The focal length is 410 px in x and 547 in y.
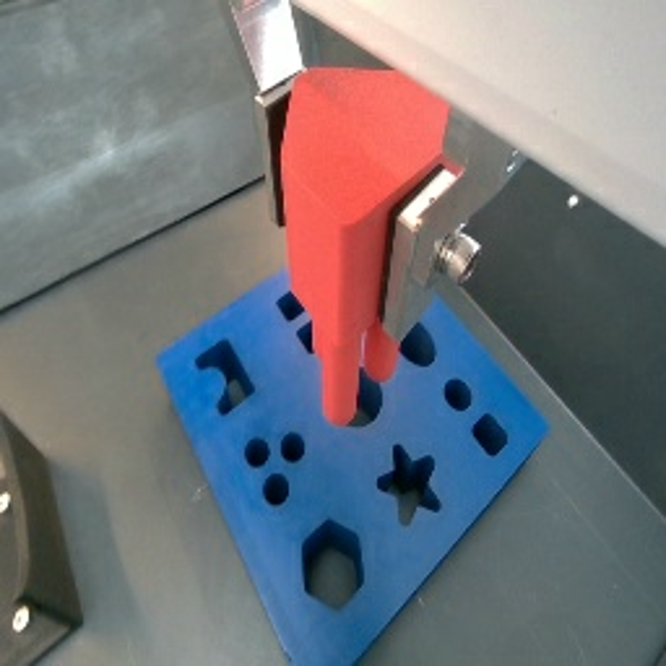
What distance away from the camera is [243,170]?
512 millimetres

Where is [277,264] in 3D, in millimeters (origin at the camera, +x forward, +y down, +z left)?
(458, -58, 54)

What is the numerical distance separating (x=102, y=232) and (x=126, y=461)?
0.692 feet

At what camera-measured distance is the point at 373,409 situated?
0.357 meters

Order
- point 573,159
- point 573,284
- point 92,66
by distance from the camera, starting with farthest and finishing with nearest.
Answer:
point 92,66 > point 573,284 > point 573,159

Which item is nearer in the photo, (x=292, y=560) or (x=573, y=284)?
(x=292, y=560)

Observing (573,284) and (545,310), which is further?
(545,310)

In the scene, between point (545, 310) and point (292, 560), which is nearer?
point (292, 560)

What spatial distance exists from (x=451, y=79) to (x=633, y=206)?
3.4 cm

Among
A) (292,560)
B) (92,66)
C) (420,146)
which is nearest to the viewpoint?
(420,146)

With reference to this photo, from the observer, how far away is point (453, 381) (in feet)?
1.096

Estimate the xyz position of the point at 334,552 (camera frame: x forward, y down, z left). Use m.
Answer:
(0.315, 0.129, -0.007)

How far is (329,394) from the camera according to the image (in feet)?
0.572

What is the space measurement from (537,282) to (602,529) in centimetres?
16.5

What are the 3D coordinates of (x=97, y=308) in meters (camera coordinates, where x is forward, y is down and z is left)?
(0.426, -0.020, 0.241)

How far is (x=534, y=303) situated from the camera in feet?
1.247

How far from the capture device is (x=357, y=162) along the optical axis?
0.385 feet

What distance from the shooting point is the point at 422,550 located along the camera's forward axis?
0.270 m

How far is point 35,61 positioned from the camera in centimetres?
42.2

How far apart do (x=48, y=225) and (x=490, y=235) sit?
0.463m

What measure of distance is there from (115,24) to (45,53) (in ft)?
0.249

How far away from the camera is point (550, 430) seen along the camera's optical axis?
366 mm
